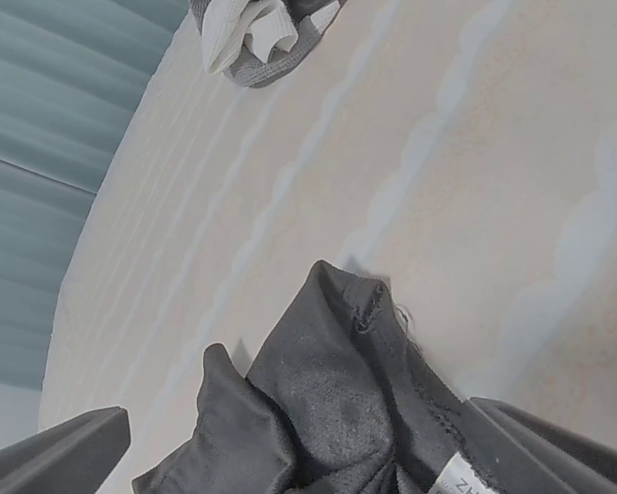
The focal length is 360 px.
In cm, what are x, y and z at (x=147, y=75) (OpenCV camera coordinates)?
(-64.0, -68.5, 129.0)

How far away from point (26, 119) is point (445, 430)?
5.561ft

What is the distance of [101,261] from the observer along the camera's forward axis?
659 mm

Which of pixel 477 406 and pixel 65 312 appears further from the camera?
pixel 65 312

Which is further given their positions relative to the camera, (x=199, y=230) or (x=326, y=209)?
(x=199, y=230)

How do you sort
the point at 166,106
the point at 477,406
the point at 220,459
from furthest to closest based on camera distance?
1. the point at 166,106
2. the point at 220,459
3. the point at 477,406

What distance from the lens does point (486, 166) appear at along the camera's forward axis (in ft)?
0.394

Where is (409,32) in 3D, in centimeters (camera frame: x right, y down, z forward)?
(5.3, -11.0, 16.8)

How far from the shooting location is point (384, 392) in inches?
4.78

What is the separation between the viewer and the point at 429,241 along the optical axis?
0.429ft

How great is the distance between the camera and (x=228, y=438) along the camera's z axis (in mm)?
165

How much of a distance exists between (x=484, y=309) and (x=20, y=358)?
8.606ft

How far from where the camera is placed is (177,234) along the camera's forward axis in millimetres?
337

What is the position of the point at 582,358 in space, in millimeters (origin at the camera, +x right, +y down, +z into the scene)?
(72, 30, 82)

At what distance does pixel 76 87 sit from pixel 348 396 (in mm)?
1576

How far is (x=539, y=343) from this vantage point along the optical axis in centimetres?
9.2

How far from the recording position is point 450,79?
0.463 ft

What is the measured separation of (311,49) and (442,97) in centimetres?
14.1

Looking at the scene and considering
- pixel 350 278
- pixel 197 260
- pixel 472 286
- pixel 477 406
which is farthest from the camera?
pixel 197 260

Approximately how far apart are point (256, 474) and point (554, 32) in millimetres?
212

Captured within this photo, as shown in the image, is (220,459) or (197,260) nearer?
(220,459)

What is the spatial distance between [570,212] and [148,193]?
1.675 feet

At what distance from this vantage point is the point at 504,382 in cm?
9.7
